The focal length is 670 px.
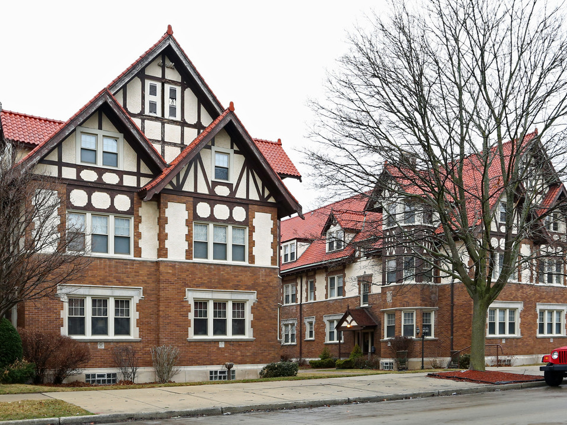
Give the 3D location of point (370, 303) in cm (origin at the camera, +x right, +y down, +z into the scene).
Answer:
(517, 542, 3990)

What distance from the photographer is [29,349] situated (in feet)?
71.3

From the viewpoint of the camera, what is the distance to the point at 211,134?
25.9 meters

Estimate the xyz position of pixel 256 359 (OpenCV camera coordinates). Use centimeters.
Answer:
(-111, 594, 2709)

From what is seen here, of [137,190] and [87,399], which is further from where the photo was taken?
[137,190]

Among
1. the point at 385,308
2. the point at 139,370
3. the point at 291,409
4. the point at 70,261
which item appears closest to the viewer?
the point at 291,409

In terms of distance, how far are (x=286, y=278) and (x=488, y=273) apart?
1023 inches

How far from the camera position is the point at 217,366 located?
85.7 feet

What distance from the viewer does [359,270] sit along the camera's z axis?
41.0 m

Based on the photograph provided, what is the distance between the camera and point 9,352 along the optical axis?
812 inches

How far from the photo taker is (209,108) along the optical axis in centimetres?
2794

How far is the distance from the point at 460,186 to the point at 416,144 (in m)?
2.18

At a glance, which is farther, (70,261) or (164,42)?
(164,42)

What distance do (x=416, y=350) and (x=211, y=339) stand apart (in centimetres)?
1486

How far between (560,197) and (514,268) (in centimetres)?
1809

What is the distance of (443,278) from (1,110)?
2476 cm

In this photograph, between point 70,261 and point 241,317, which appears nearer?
point 70,261

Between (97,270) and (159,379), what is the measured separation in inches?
180

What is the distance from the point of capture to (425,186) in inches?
985

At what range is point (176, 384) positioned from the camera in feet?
69.1

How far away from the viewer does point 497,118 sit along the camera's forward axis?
22150 mm

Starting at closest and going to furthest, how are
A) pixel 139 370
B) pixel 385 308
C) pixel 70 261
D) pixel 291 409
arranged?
pixel 291 409
pixel 70 261
pixel 139 370
pixel 385 308

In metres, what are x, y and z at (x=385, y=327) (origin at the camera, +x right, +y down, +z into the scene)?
(5.83, 6.54, 38.24)
